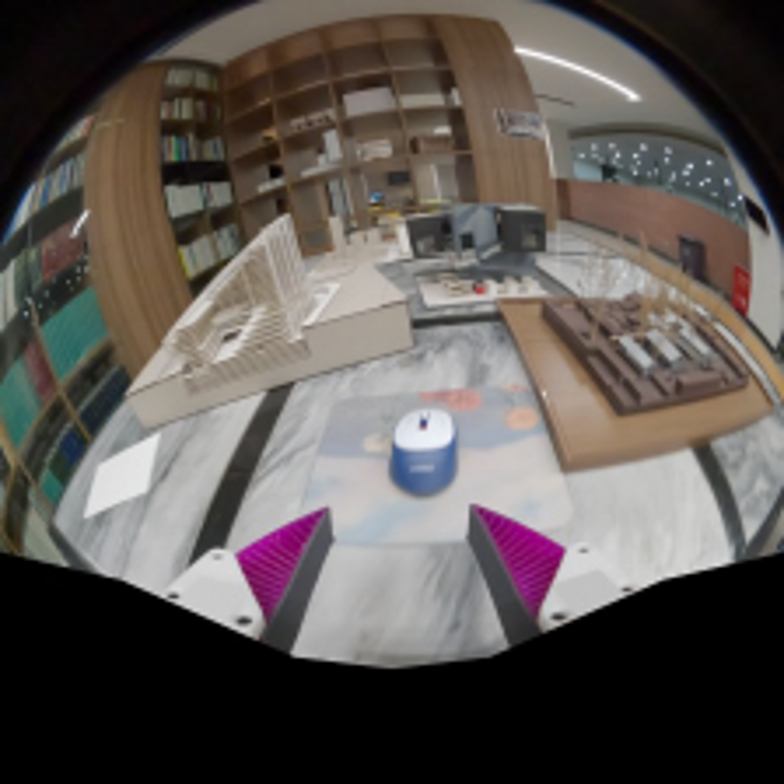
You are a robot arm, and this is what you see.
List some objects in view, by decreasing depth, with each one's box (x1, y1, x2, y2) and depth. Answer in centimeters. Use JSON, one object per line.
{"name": "book", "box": [164, 186, 206, 217], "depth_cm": 144.5}
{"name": "white architectural model", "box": [164, 217, 318, 392], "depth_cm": 49.6}
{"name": "wooden board", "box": [497, 301, 774, 472], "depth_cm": 28.9}

